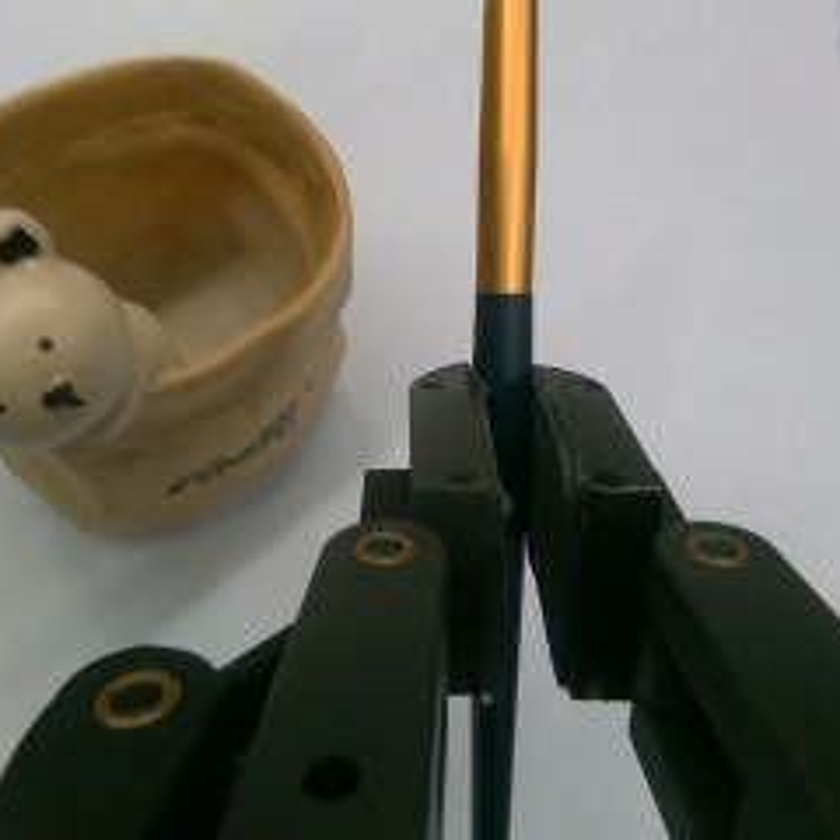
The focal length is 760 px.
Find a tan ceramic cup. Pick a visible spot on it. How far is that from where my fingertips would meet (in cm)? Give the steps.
Where the fingertips would meet: pixel (493, 432), depth ≈ 11.2 cm
Tan ceramic cup: pixel (173, 166), depth ≈ 16.3 cm
Ahead = object depth - fingertip depth = 16.3 - 11.2 = 5.1 cm
Right of the fingertips ≈ -6.4 cm
Down from the fingertips ≈ -5.7 cm
Distance = √(ahead² + right² + down²) = √(5.1² + (-6.4)² + (-5.7)²) = 10.0 cm
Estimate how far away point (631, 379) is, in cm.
22.4
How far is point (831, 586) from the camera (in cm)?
21.4
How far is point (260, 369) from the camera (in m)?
0.139
